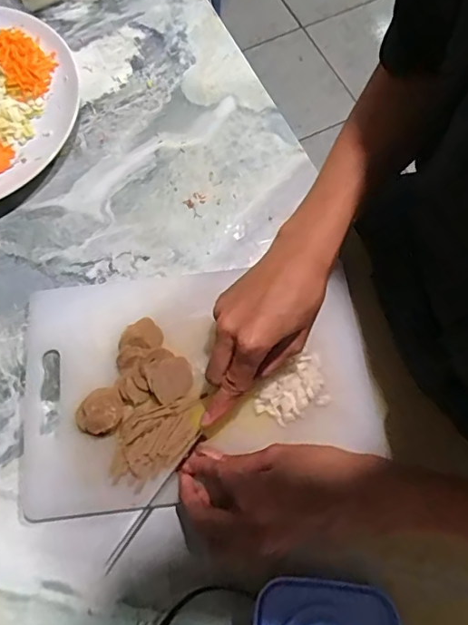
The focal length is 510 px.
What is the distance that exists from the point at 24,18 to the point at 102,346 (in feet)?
1.258

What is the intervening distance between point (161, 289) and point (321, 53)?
4.619 ft

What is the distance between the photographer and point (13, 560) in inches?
16.47

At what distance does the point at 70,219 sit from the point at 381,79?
318 mm

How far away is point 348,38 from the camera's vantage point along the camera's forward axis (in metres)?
1.581

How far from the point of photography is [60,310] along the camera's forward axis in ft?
1.542

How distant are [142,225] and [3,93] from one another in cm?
21.2

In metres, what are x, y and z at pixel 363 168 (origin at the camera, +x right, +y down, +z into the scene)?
(0.102, -0.115, 0.398)

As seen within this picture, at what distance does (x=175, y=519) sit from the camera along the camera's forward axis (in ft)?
1.410

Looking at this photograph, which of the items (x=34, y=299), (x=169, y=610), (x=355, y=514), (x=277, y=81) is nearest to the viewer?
(x=355, y=514)

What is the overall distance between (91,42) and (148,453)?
0.456m

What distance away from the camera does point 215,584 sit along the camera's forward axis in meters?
0.417

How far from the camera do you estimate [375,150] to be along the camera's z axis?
1.423 feet

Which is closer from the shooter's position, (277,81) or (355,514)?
(355,514)

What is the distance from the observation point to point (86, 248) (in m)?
0.490

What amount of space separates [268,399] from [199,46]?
0.401 m

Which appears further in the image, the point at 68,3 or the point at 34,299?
the point at 68,3

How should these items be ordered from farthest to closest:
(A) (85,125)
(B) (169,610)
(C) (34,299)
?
1. (A) (85,125)
2. (C) (34,299)
3. (B) (169,610)

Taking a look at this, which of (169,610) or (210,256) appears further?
(210,256)

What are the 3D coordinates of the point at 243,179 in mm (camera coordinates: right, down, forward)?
(10, -138, 511)

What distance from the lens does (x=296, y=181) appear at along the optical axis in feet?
1.670

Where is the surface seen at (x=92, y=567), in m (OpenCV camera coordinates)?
(-0.111, 0.196, 0.420)

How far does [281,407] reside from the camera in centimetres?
44.2
